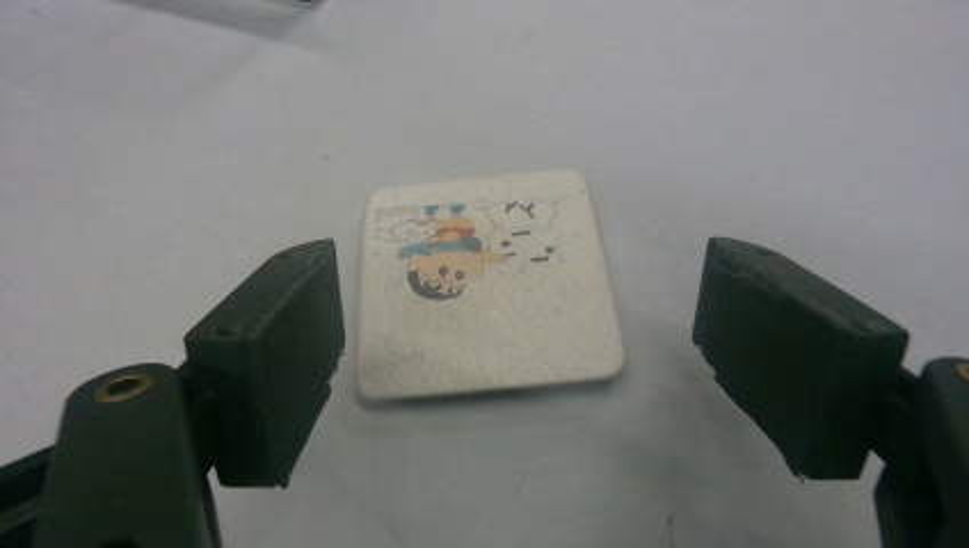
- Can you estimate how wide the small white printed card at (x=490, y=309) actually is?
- roughly 5.7cm
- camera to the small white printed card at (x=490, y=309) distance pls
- The camera is 11.2cm from the small white printed card at (x=490, y=309).
